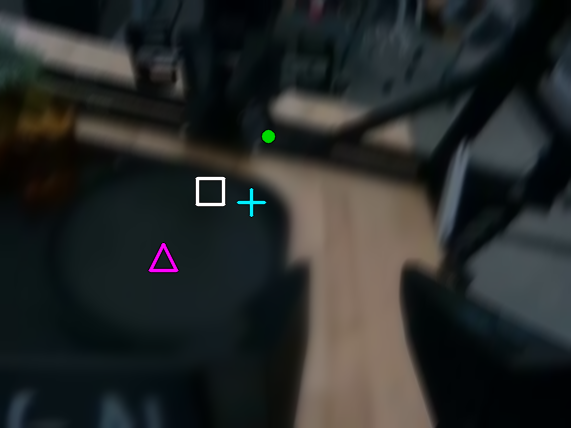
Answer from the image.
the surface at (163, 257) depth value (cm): 45.2
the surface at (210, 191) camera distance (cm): 51.8
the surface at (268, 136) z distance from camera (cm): 61.1
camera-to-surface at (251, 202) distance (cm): 52.3
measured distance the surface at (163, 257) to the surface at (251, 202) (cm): 13.3
